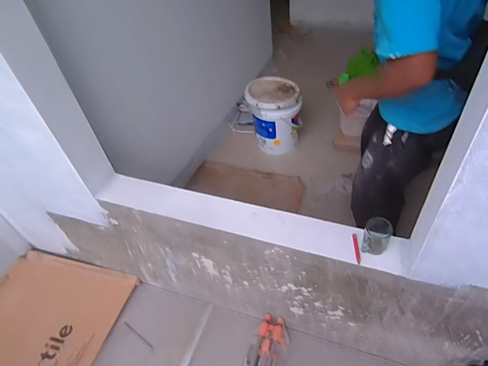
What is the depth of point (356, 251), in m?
0.90
